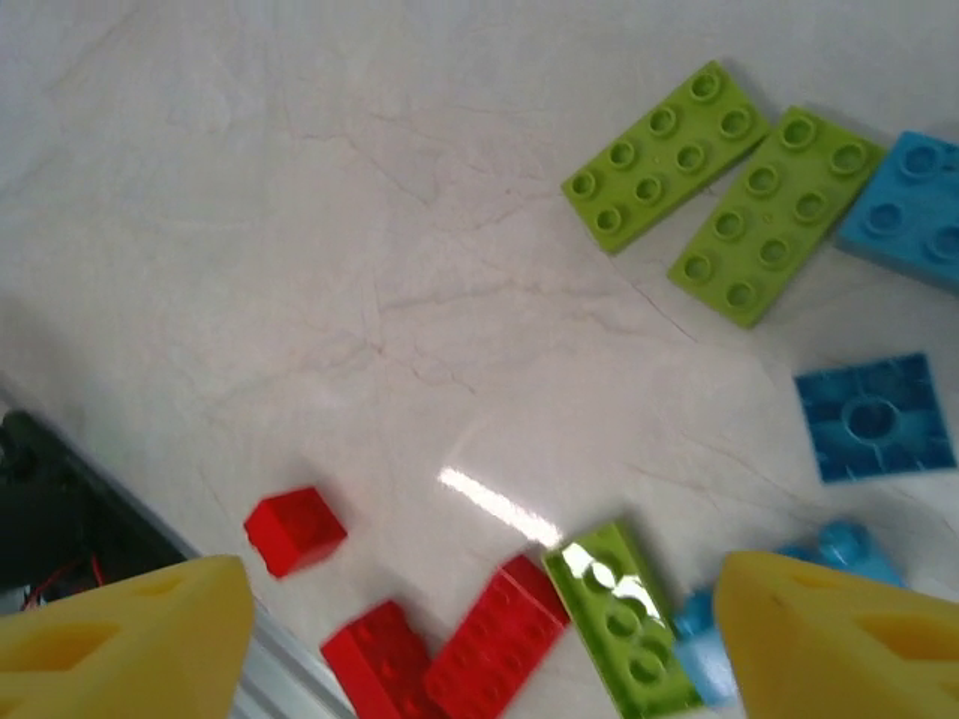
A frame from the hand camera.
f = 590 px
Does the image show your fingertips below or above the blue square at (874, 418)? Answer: below
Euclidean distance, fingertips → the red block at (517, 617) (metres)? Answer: approx. 0.133 m
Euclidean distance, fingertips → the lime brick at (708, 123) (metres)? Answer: approx. 0.167 m
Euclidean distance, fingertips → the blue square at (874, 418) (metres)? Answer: approx. 0.129 m
